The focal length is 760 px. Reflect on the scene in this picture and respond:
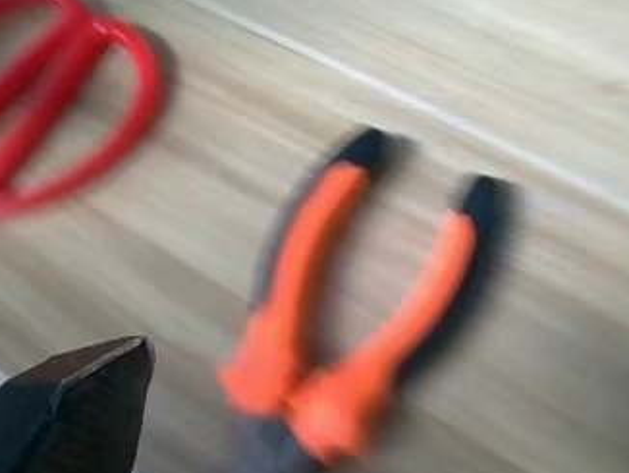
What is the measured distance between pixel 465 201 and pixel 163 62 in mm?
115

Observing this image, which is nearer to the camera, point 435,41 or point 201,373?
point 201,373

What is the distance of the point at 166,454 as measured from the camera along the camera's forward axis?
201 millimetres

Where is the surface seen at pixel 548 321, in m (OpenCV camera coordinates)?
(0.064, 0.023, 0.204)

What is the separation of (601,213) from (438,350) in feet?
0.203

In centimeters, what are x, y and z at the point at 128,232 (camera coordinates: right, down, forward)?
(-5.7, -0.1, 23.5)

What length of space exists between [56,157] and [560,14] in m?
0.169

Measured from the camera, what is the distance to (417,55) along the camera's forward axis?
0.818 ft

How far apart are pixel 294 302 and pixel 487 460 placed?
2.59 inches

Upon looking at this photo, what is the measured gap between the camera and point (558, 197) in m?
0.219

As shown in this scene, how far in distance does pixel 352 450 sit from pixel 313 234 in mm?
61

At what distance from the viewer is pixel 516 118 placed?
233 millimetres

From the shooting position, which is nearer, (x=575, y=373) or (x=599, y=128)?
(x=575, y=373)

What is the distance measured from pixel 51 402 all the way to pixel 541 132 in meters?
0.189

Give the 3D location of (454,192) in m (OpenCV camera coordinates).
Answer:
(0.041, -0.013, 0.225)

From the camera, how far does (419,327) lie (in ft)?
0.664

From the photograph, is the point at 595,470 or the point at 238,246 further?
the point at 238,246

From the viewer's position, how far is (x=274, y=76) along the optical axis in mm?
253

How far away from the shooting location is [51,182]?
0.798 feet

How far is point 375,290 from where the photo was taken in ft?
0.703

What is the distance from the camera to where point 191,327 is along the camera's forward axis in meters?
0.218
